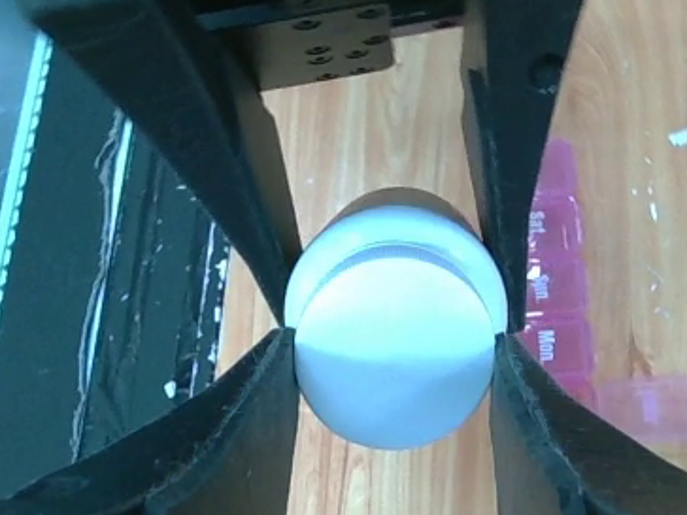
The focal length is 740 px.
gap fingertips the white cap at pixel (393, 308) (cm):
1.6
